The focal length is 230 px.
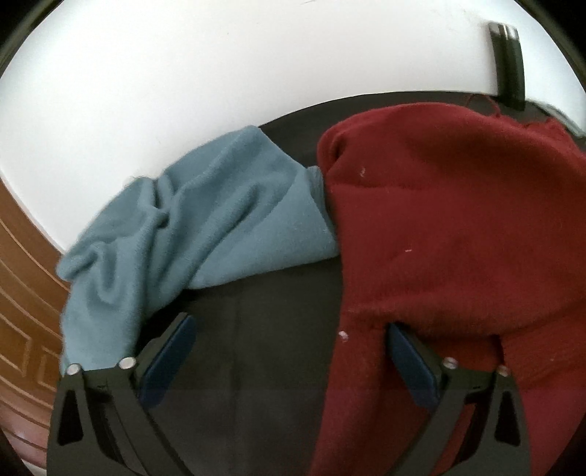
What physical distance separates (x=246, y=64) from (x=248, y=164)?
0.233 meters

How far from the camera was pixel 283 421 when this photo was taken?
0.324 feet

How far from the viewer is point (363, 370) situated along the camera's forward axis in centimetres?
8.9

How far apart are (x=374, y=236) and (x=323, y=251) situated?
0.040m

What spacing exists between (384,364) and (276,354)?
0.065m

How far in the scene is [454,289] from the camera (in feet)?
0.270

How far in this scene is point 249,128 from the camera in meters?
0.214

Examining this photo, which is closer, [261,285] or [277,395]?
[277,395]

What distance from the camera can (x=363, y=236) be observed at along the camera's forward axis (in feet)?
0.402

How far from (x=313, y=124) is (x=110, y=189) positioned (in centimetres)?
54.9

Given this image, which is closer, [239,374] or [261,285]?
[239,374]

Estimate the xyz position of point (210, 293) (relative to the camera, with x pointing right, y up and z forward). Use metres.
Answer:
(-0.063, -0.037, 0.176)

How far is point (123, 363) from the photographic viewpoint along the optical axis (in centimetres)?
6.0

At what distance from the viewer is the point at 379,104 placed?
0.908ft

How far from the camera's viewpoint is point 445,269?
9.0 cm

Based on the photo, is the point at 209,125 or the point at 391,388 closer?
the point at 391,388

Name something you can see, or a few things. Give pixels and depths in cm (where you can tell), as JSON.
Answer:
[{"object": "crumpled blue-grey fleece garment", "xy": [190, 223], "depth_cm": 19.9}, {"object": "dark red knitted sweater", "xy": [458, 234], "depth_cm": 9.6}, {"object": "brown wooden door", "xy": [22, 293]}]

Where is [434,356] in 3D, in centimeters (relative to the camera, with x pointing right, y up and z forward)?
(5.7, -4.1, 6.5)
